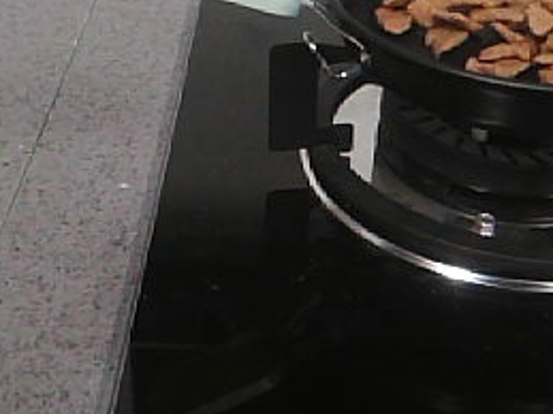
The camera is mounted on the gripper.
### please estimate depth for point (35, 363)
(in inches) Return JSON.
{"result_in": 14.3}

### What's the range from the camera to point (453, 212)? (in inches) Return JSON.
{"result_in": 16.3}

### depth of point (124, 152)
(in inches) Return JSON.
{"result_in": 18.3}

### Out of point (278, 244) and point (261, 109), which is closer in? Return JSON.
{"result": "point (278, 244)"}

